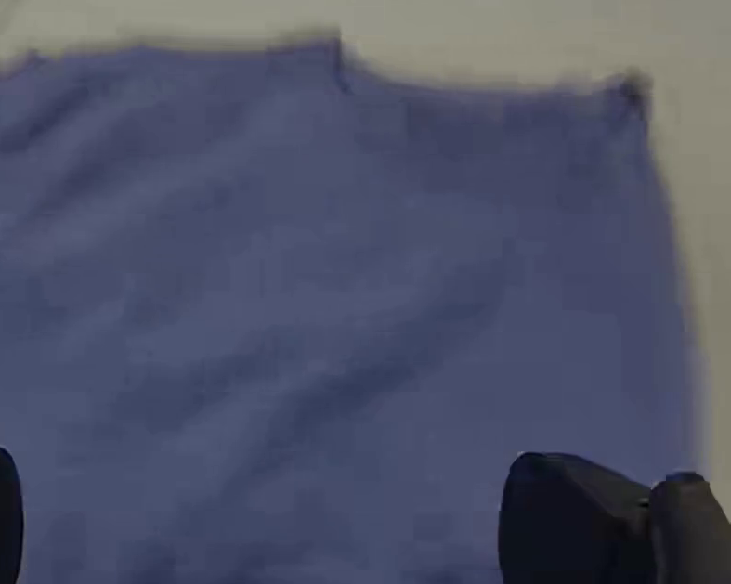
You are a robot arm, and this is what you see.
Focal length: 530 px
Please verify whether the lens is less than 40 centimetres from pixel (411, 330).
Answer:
yep
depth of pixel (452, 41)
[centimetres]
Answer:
29.0 centimetres from the camera.
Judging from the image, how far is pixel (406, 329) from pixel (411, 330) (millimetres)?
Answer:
Somewhere around 2 millimetres.
